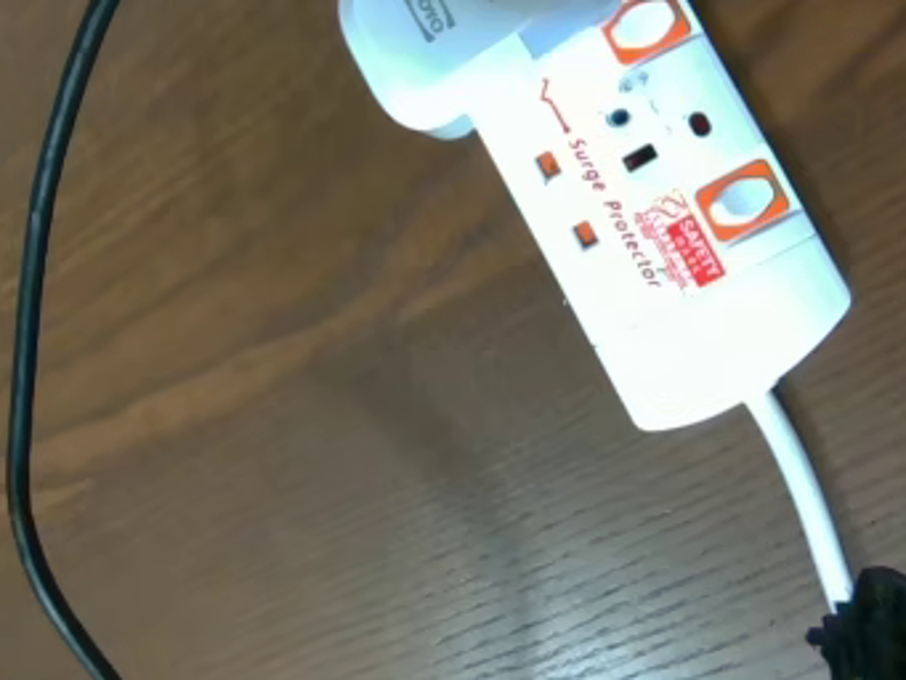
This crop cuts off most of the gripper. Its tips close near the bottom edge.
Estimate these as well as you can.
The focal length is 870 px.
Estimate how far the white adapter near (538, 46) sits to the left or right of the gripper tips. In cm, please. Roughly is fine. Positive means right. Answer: 4
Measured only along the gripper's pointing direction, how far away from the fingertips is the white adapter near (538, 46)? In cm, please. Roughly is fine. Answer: 15
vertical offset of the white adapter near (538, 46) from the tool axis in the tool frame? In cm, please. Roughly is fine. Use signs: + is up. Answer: 5
